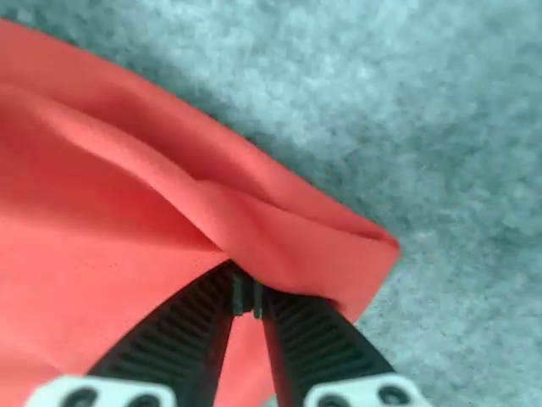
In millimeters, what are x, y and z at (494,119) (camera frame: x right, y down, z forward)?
(53, -21, 95)

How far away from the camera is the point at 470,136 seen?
9.7 centimetres

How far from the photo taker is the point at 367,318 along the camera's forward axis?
134 mm

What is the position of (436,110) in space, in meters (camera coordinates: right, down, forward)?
(0.039, -0.023, 0.095)

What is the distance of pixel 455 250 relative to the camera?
0.12m

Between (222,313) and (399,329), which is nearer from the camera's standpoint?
(222,313)

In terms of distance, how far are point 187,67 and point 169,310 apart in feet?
0.20

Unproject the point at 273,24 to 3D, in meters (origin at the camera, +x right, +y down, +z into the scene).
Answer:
(-0.001, -0.041, 0.088)

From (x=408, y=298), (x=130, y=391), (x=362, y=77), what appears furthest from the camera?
(x=408, y=298)

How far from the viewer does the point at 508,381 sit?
5.70 inches

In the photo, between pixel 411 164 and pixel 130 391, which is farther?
pixel 411 164

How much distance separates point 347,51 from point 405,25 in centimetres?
1.3

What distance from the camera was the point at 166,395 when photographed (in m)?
0.07

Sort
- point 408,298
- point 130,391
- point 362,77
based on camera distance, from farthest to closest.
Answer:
point 408,298 > point 362,77 > point 130,391

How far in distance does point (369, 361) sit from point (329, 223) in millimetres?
37

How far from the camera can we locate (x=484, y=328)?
0.13m

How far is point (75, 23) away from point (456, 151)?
10.0 cm

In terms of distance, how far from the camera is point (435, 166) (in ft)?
0.34

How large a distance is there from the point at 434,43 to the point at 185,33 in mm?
58

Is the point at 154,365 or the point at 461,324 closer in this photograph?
the point at 154,365

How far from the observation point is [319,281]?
11.4cm

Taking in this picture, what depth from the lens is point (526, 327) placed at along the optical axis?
0.13 metres

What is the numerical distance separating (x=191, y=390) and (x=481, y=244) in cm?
9.0
